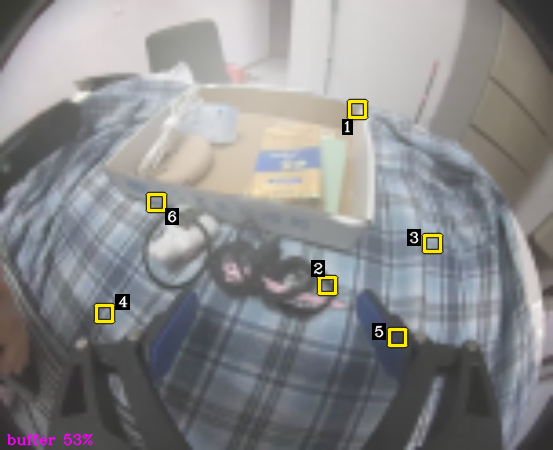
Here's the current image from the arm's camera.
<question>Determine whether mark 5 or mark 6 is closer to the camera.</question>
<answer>mark 5</answer>
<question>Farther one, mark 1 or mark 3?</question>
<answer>mark 1</answer>
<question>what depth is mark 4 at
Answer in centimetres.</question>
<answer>12.0</answer>
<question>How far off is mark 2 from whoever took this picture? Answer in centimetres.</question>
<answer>14.5</answer>
